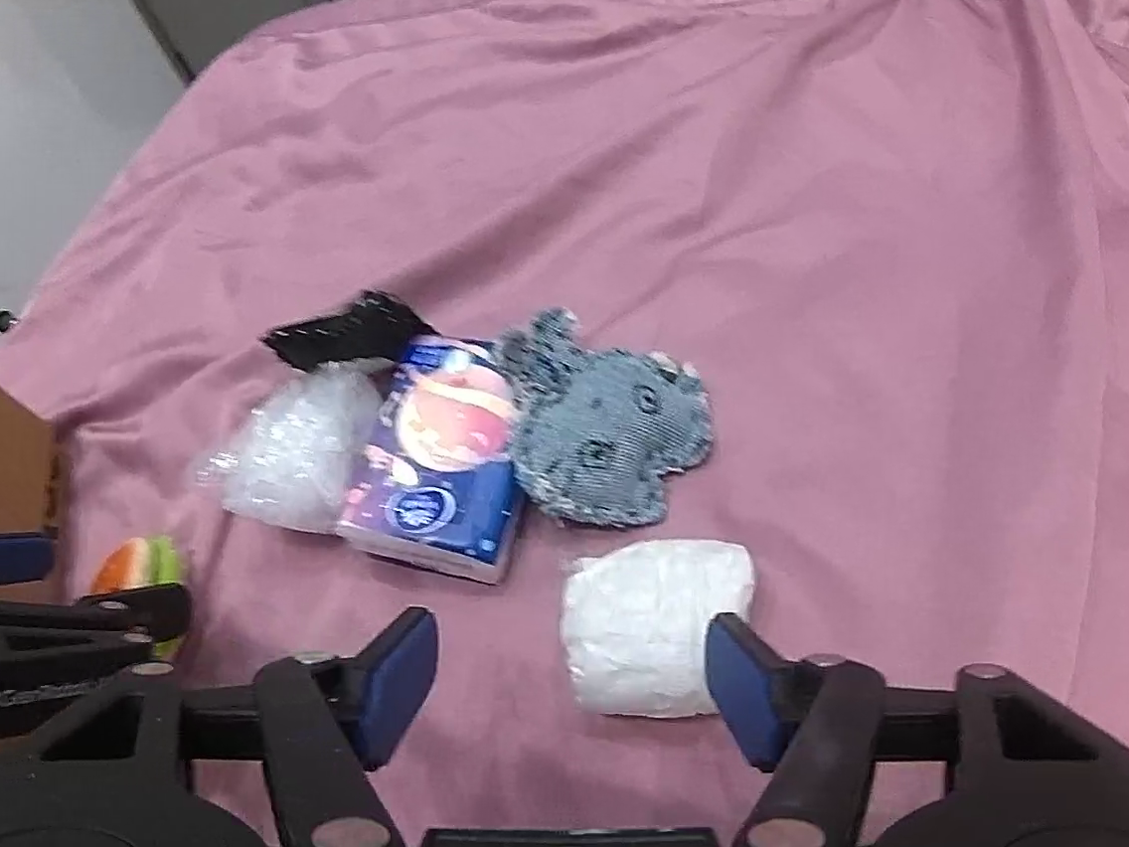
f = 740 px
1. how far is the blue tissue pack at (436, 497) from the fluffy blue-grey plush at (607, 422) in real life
56 millimeters
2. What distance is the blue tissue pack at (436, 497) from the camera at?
219 millimeters
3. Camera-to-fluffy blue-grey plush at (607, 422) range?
220 millimeters
